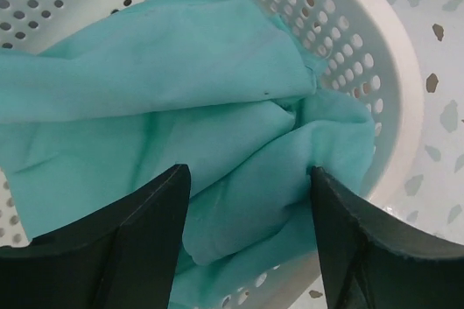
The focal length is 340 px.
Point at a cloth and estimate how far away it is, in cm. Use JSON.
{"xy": [208, 97], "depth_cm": 17.2}
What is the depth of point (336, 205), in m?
0.099
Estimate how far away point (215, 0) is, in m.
0.222
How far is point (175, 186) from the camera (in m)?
0.123
